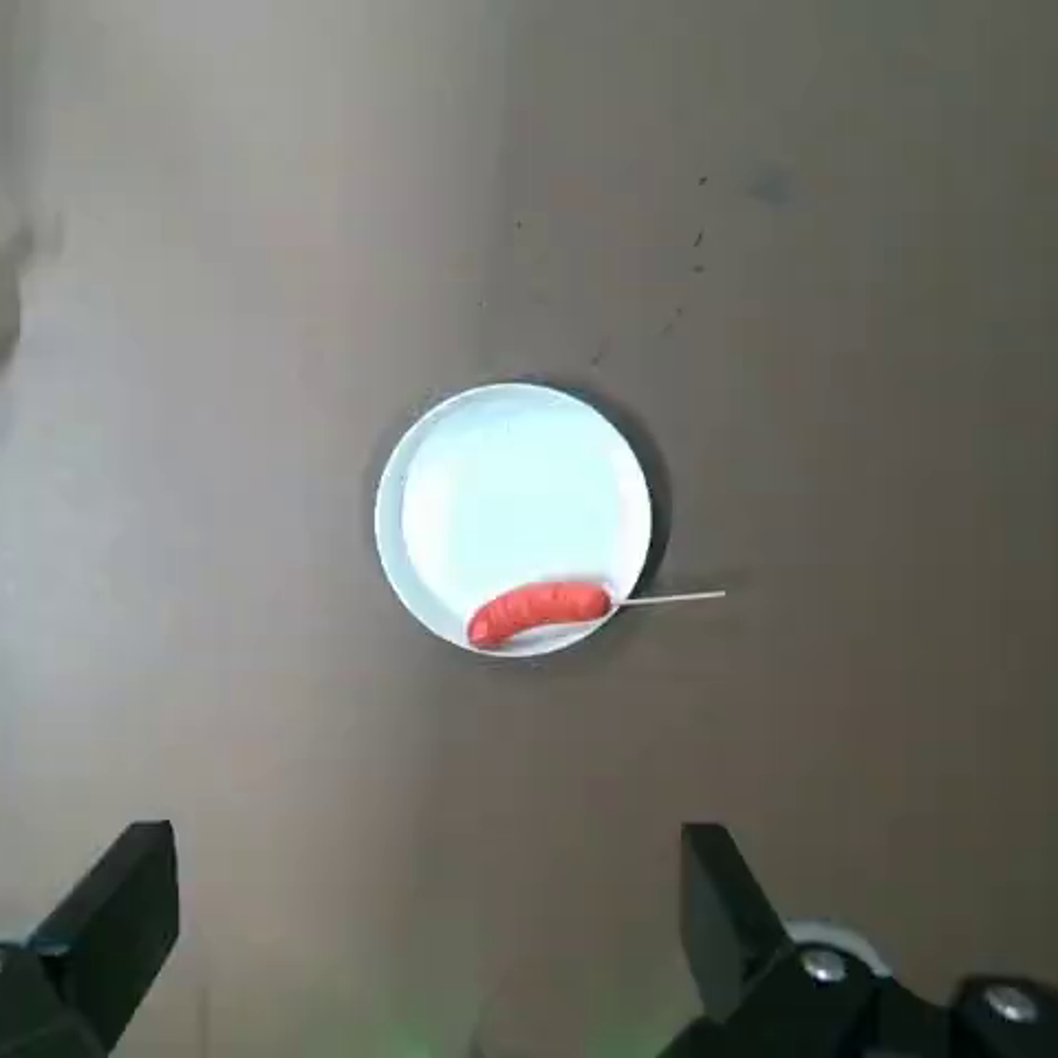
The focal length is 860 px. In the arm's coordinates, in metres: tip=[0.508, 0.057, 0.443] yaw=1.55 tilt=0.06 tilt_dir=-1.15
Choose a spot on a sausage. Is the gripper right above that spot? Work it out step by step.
Sausage: pixel (525, 607)
Spot straight below the gripper: (503, 523)
Offset right in the image ≈ 0.016 m
Offset up in the image ≈ -0.053 m
Image right, in the arm's axes = (cos(yaw), sin(yaw)) = (cos(1.55), sin(1.55)) = (0.021, 1.000)
Image up, in the arm's axes = (-sin(yaw), cos(yaw)) = (-1.000, 0.021)
Move = offset right * image right + offset up * image up = 0.016 * (0.021, 1.000) + (-0.053) * (-1.000, 0.021) = (0.053, 0.015) m
New position = tip + move = (0.508, 0.057) + (0.053, 0.015) = (0.561, 0.072) m
Length of the move = sqrt(0.053^2 + 0.015^2) = 0.055 m
Lined up (within 0.02 m)? 0.055 >= 0.02, so no
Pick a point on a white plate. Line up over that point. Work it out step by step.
White plate: pixel (514, 486)
Spot straight below the gripper: (503, 523)
Offset right in the image ≈ 0.008 m
Offset up in the image ≈ 0.025 m
Image right, in the arm's axes = (cos(yaw), sin(yaw)) = (cos(1.55), sin(1.55)) = (0.021, 1.000)
Image up, in the arm's axes = (-sin(yaw), cos(yaw)) = (-1.000, 0.021)
Move = offset right * image right + offset up * image up = 0.008 * (0.021, 1.000) + 0.025 * (-1.000, 0.021) = (-0.025, 0.009) m
New position = tip + move = (0.508, 0.057) + (-0.025, 0.009) = (0.483, 0.066) m
Length of the move = sqrt((-0.025)^2 + 0.009^2) = 0.027 m
Lined up before moving (within 0.02 m)? 0.027 >= 0.02, so no
